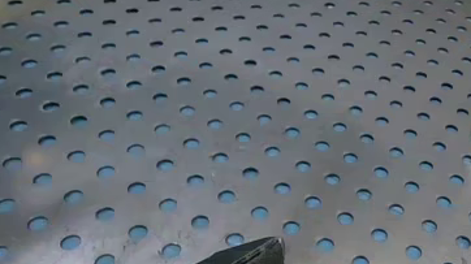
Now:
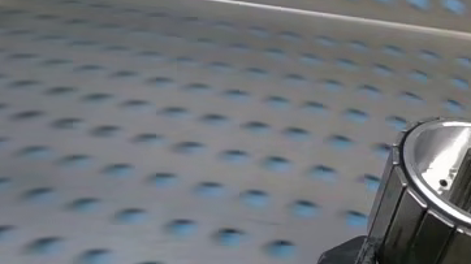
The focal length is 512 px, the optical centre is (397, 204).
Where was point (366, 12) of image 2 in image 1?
out of view
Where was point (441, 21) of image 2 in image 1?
out of view
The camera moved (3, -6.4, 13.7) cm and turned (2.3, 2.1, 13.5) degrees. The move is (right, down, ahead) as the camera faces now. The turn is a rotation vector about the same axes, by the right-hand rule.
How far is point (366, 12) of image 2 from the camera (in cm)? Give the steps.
In image 1: out of view, so can't triangulate
Depth ≈ 20.9 cm
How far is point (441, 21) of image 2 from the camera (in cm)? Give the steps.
In image 1: out of view, so can't triangulate
Depth ≈ 20.7 cm
